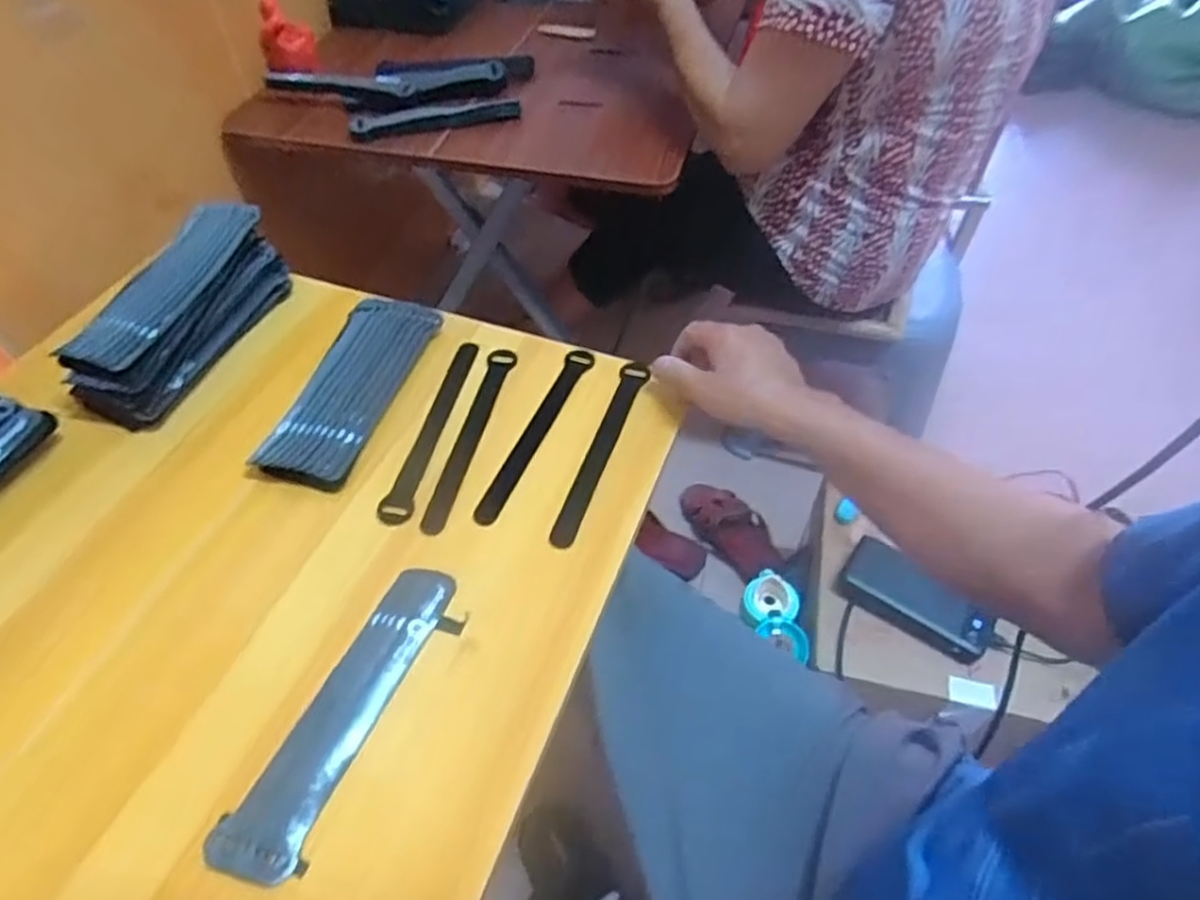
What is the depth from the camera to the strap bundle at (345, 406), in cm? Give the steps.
Edges: (409, 302), (290, 481)
Real size across the line of sight ≈ 18.3 cm
Size in pixels = √((409 - 290)² + (481 - 302)²) = 215 px
Focal length ≈ 710 px
Distance from the camera = focal length × real size / size in pixels = 710 × 18.3 / 215 = 60.4 cm
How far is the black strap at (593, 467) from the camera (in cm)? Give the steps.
Edges: (638, 364), (555, 548)
Real size across the line of sight ≈ 16.4 cm
Size in pixels = √((638 - 555)² + (548 - 364)²) = 202 px
Distance from the camera = focal length × real size / size in pixels = 710 × 16.4 / 202 = 57.6 cm
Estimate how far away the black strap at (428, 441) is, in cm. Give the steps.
Edges: (476, 346), (387, 525)
Real size across the line of sight ≈ 16.6 cm
Size in pixels = √((476 - 387)² + (525 - 346)²) = 200 px
Distance from the camera = focal length × real size / size in pixels = 710 × 16.6 / 200 = 58.9 cm
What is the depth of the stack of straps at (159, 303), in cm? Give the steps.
Edges: (73, 396), (259, 210)
Real size across the line of sight ≈ 23.0 cm
Size in pixels = √((259 - 73)² + (396 - 210)²) = 263 px
Distance from the camera = focal length × real size / size in pixels = 710 × 23.0 / 263 = 62.1 cm
